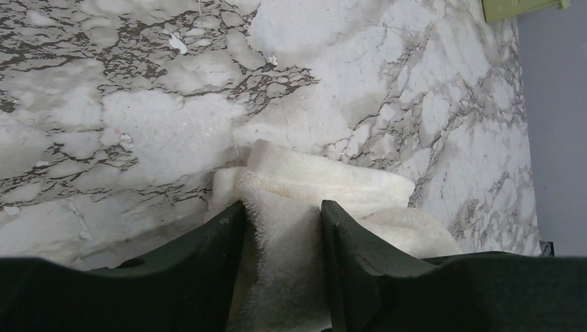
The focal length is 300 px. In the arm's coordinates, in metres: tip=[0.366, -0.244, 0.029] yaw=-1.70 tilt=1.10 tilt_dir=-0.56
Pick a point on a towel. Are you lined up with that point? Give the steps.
Towel: at (288, 179)
Where the gripper would land, going straight down: (281, 207)
Error right in the image: about 0.003 m
Error up in the image: about 0.014 m
Image right, in the arm's axes = (cos(yaw), sin(yaw)) = (cos(-1.70), sin(-1.70)) = (-0.129, -0.992)
Image up, in the arm's axes = (-sin(yaw), cos(yaw)) = (0.992, -0.129)
Move = error right * image right + error up * image up = 0.003 * (-0.129, -0.992) + 0.014 * (0.992, -0.129) = (0.014, -0.005) m
Target = tip + move = (0.366, -0.244) + (0.014, -0.005) = (0.380, -0.249) m
Distance to move = sqrt(0.014^2 + (-0.005)^2) = 0.015 m
Lined up (within 0.02 m)? 0.015 < 0.02, so yes
